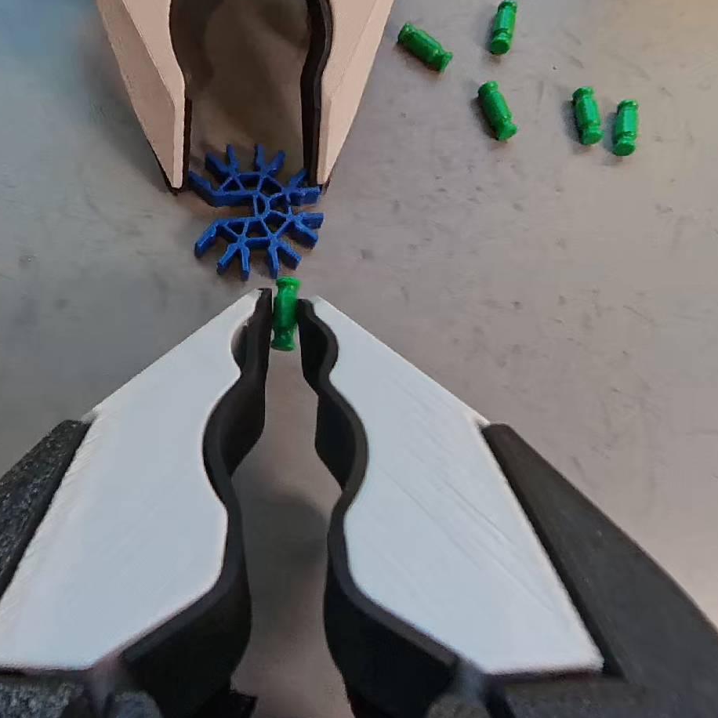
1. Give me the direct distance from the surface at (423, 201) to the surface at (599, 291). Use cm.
approx. 5.8 cm
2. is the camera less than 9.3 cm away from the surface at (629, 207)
no
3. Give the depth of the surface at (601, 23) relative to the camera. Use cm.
approx. 22.5 cm
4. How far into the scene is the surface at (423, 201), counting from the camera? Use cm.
approx. 18.7 cm
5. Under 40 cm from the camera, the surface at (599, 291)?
yes
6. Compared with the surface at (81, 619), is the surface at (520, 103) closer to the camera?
no
